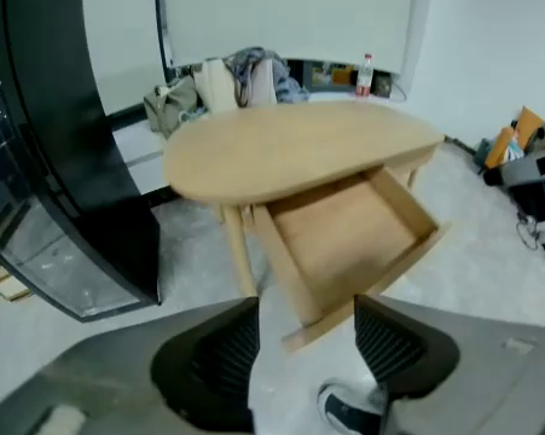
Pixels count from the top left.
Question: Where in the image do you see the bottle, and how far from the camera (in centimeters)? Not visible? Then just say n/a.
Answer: (365, 76), 59 centimeters

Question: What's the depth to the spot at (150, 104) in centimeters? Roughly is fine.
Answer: 66 centimeters.

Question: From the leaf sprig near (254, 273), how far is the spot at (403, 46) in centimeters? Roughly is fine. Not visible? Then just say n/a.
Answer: n/a

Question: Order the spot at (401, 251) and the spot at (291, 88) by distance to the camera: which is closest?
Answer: The spot at (401, 251).

